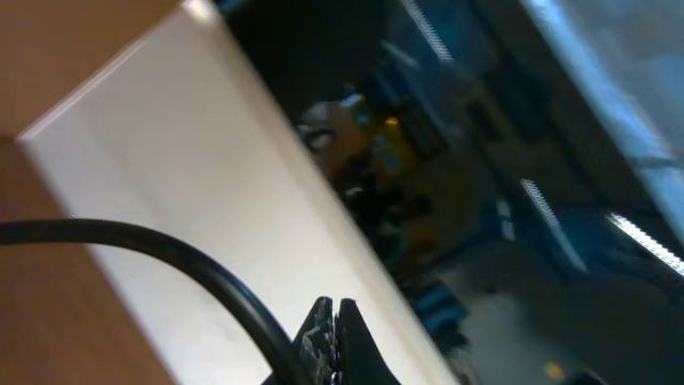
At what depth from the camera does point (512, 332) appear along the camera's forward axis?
7.361 feet

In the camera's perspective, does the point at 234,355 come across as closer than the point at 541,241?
Yes

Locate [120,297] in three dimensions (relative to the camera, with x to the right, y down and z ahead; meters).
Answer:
(-0.371, 0.174, 0.573)

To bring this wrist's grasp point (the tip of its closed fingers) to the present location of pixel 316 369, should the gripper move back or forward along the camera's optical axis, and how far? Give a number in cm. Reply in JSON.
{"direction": "back", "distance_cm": 3.5}

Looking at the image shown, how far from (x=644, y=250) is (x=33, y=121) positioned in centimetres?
296.4

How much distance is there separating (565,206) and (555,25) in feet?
3.692

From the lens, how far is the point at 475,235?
2275 mm

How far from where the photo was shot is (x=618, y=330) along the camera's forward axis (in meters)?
2.186

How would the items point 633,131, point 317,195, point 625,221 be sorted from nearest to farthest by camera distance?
1. point 317,195
2. point 633,131
3. point 625,221

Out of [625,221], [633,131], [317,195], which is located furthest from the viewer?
[625,221]

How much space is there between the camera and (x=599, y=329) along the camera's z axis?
2199 mm

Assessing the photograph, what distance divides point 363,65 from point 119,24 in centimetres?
194.8

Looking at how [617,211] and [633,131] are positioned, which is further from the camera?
[617,211]

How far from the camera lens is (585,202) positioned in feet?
7.237

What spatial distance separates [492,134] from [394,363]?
202.9cm

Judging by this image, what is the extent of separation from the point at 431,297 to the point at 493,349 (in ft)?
1.704

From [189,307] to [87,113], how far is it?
365 mm

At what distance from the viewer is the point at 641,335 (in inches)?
85.49

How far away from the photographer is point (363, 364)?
6.1 centimetres

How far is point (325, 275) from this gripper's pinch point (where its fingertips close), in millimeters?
474

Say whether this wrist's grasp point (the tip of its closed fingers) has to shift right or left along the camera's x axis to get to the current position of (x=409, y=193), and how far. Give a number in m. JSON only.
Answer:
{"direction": "right", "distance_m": 0.443}

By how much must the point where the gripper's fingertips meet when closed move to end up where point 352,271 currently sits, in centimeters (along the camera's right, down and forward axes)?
(1.6, 9.1, 46.0)

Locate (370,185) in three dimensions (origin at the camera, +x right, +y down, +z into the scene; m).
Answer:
(0.182, -0.050, 2.302)

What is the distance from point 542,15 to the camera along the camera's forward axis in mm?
2133

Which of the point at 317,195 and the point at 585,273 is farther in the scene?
the point at 585,273

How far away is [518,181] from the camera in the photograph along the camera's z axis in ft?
7.391

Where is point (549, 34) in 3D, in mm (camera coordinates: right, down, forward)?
(1292, -988, 2143)
